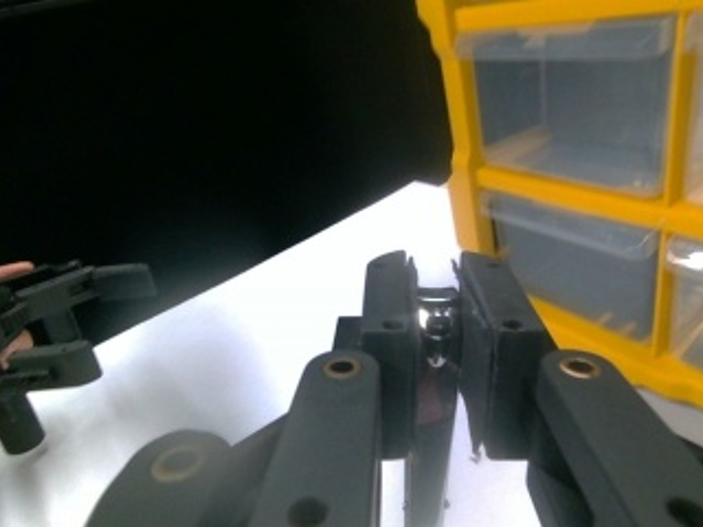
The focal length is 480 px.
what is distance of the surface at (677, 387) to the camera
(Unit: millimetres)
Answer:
It's 241mm away.
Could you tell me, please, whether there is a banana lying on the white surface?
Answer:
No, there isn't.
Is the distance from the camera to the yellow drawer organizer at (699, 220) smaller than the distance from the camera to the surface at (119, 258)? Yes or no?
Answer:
Yes.
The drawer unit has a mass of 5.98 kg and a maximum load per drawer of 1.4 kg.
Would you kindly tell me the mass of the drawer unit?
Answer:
The drawer unit has a mass of 5.98 kg.
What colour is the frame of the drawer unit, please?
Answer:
Yellow.
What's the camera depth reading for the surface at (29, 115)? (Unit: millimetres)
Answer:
It's about 1004mm away.
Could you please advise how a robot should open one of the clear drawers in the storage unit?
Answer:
Grip the front edge of the drawer gently and pull it straight out slowly, keeping the unit steady.
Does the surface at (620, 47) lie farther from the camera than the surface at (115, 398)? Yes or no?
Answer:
No.
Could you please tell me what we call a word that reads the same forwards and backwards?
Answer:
A word that reads the same forwards and backwards is called a palindrome.
